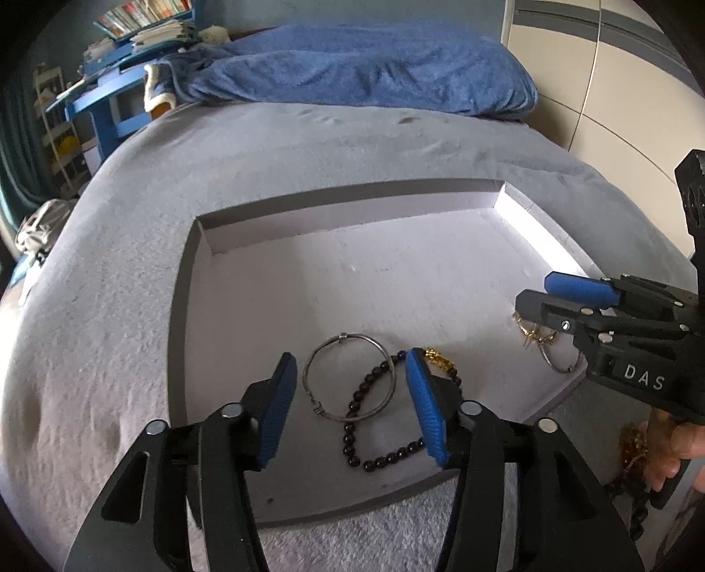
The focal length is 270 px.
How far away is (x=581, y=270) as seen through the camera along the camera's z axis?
0.573 ft

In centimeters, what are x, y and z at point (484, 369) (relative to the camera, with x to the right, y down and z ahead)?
(7.6, 4.6, 14.0)

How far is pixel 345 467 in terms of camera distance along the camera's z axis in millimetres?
105

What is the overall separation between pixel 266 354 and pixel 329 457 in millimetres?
65

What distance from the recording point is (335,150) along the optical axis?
349mm

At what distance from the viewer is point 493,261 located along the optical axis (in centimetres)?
20.2

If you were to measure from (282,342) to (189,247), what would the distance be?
3.40 inches

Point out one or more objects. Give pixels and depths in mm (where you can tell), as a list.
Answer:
- dark beaded bracelet (375, 436)
- silver bangle (348, 381)
- shallow white tray (335, 216): 207 mm
- grey bed (110, 317)

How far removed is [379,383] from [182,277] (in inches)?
4.86

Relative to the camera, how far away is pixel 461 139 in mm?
457

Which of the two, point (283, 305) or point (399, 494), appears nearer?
point (399, 494)

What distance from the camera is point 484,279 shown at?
0.618ft

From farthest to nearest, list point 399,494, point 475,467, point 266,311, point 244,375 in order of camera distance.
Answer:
point 266,311, point 244,375, point 399,494, point 475,467

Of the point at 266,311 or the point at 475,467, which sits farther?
the point at 266,311

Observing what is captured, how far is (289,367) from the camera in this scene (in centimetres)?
10.1

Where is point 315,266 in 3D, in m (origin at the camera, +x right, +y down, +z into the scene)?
(-0.026, -0.017, 0.187)

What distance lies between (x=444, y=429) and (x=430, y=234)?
179mm

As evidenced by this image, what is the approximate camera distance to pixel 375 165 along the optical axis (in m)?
0.319
